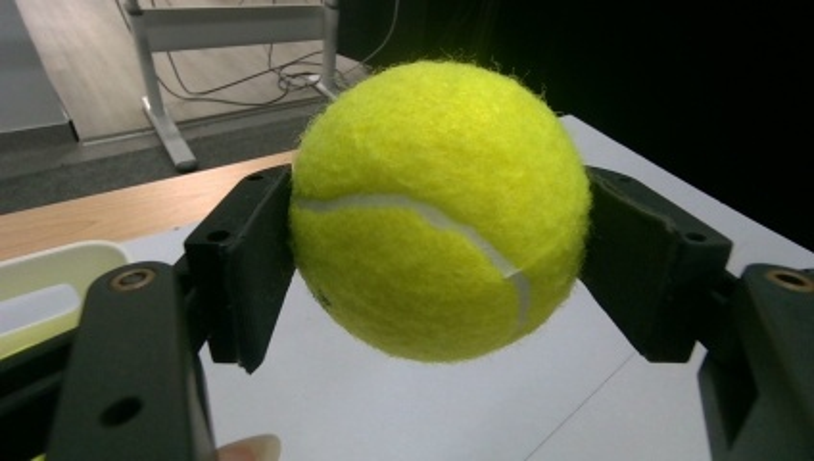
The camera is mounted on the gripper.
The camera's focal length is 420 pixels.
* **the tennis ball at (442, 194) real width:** 6.8 cm
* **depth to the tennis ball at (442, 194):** 7.8 cm
